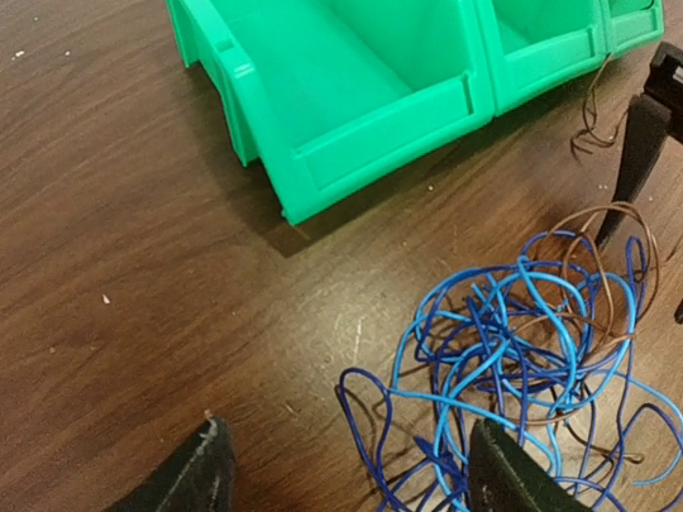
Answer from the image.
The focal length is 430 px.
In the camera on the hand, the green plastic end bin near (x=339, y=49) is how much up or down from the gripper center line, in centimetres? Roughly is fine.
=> up by 8 cm
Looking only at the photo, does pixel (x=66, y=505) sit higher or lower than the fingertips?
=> lower
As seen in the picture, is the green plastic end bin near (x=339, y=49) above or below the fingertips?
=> above
